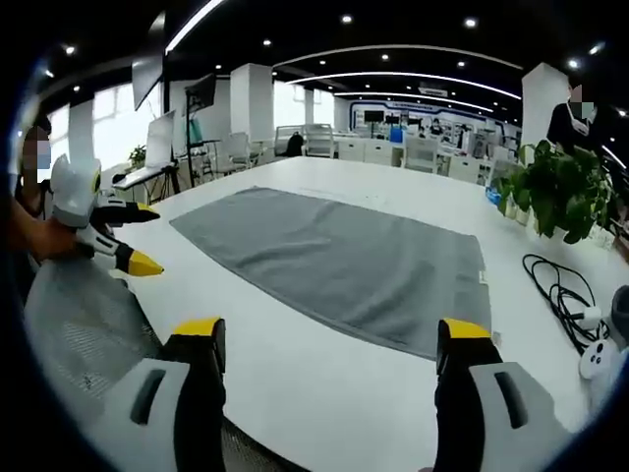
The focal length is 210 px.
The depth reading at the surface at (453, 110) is 481.0 cm.
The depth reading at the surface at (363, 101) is 585.8 cm.
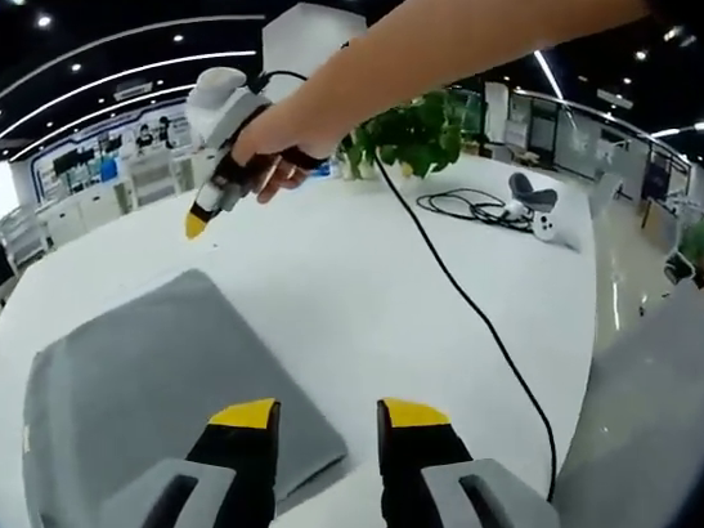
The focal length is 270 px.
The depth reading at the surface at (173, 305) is 31.9 cm.
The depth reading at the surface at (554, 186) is 107.7 cm.
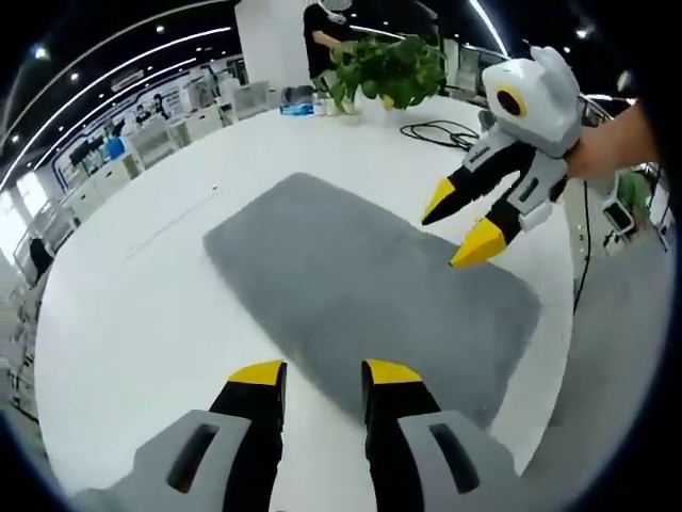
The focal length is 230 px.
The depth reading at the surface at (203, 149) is 60.6 cm.
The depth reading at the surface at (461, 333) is 17.3 cm.
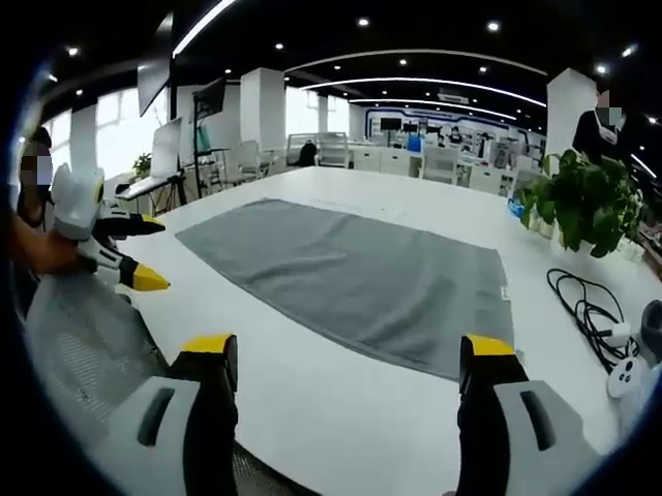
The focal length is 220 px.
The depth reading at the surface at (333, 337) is 23.2 cm.
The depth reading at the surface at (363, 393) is 16.9 cm.
